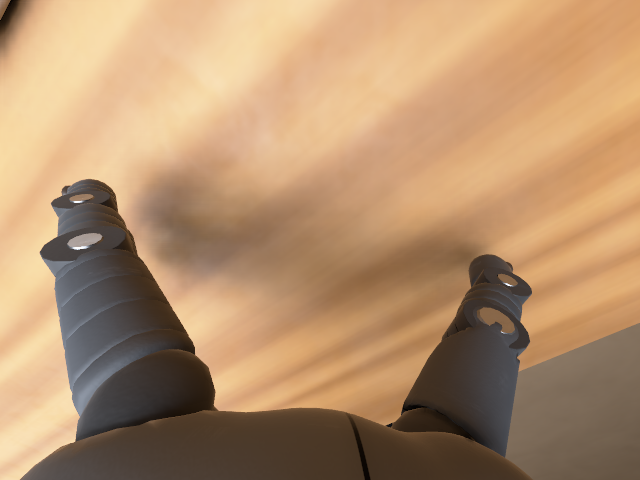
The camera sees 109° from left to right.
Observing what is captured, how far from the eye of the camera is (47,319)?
170 mm

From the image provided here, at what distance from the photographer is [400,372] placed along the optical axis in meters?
0.198

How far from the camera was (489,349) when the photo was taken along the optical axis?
0.071 m

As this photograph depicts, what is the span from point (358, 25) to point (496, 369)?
139mm

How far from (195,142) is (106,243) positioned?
7.6cm

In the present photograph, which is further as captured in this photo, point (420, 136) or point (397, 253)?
point (397, 253)

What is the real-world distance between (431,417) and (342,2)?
150 millimetres

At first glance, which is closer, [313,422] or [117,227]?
[313,422]

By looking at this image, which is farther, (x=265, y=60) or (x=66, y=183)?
(x=66, y=183)

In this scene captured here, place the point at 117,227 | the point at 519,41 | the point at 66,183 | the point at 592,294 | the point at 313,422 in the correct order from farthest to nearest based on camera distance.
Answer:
the point at 592,294 → the point at 66,183 → the point at 519,41 → the point at 117,227 → the point at 313,422

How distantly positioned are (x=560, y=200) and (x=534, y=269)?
0.047 metres

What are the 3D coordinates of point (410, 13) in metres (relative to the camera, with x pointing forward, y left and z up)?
(0.097, -0.039, 0.096)

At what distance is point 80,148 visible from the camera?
119mm

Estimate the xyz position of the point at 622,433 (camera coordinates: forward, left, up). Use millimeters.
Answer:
(1648, -2185, -1397)

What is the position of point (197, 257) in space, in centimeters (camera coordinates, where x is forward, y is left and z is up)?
(14.8, 7.9, -1.1)

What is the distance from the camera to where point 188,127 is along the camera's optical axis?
0.379 ft

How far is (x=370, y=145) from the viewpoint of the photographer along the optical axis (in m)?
0.119

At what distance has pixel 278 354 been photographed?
0.614ft

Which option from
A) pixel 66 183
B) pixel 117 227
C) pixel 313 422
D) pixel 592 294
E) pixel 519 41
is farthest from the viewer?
pixel 592 294

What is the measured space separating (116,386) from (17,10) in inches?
6.49

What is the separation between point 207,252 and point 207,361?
0.105 meters

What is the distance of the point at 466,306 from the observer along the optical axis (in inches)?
3.42

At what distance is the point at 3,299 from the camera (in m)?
0.161
